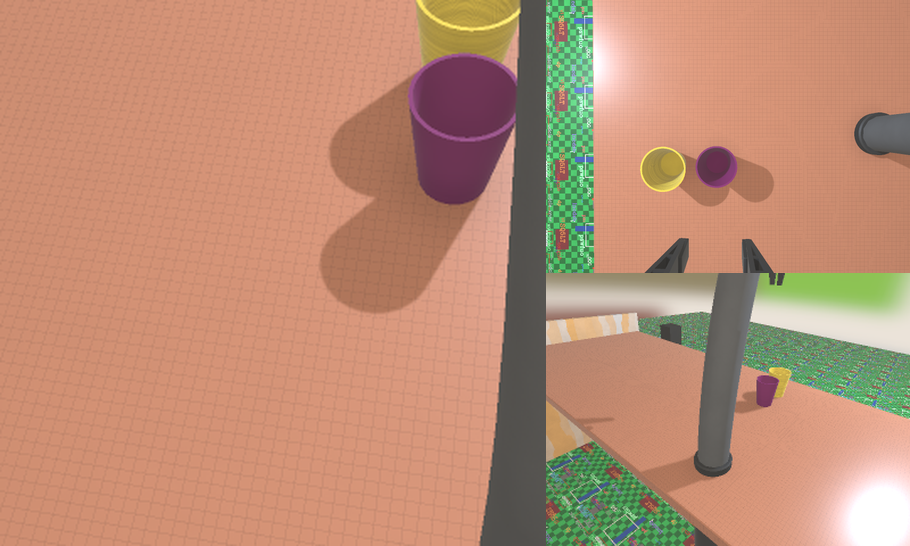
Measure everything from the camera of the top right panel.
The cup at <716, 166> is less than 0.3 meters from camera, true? Nope.
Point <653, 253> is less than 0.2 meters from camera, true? Nope.
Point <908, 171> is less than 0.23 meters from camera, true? Nope.
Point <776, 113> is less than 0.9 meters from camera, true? Yep.
